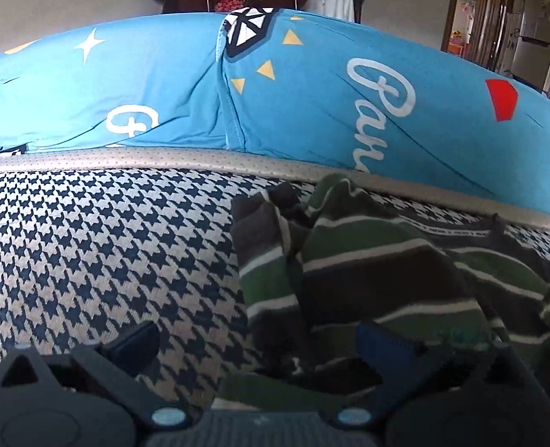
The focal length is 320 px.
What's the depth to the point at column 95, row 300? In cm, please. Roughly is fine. 20 cm
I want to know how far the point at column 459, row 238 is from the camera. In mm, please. 273 mm
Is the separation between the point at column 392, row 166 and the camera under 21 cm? Nope
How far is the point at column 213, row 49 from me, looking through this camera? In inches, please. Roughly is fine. 12 in
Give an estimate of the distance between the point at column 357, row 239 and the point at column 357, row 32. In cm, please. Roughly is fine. 25 cm
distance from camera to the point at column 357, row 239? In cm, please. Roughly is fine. 21 cm
